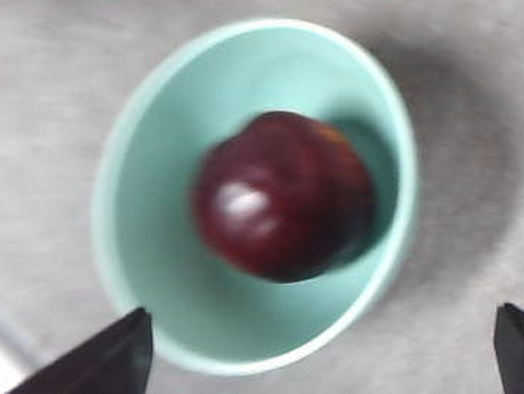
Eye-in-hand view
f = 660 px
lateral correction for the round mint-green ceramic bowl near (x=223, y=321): 0.04 m left
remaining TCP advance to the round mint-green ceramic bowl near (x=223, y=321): 0.10 m
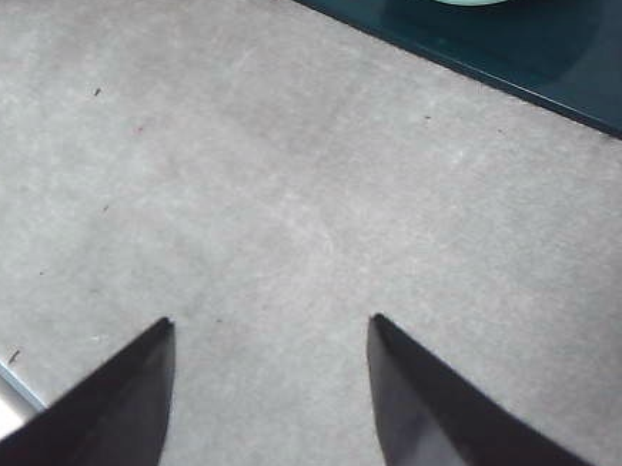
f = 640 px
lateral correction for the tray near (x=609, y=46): 0.16 m right
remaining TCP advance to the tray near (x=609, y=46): 0.20 m
